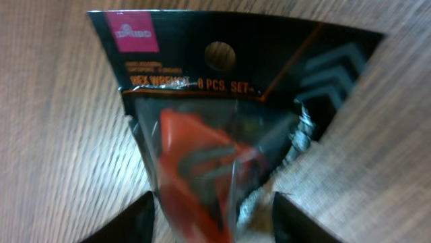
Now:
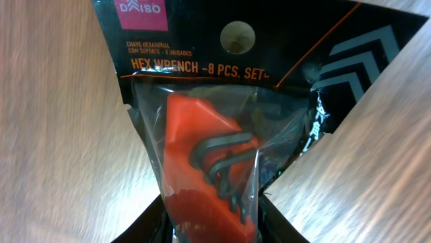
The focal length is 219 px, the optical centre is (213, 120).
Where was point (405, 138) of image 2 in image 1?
out of view
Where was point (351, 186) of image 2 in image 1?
out of view
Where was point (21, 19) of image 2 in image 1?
out of view
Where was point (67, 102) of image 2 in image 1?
out of view
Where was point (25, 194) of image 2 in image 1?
out of view
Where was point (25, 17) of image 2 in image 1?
out of view
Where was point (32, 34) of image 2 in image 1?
out of view
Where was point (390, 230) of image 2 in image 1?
out of view
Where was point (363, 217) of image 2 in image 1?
out of view
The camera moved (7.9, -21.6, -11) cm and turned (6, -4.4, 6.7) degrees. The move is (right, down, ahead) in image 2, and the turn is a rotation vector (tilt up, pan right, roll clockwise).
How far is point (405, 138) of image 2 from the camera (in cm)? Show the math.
Same point in image 1: out of view, so can't triangulate
Depth ~ 10.9 cm
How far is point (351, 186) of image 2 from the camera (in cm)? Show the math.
Same point in image 1: out of view, so can't triangulate
Depth ~ 12.0 cm
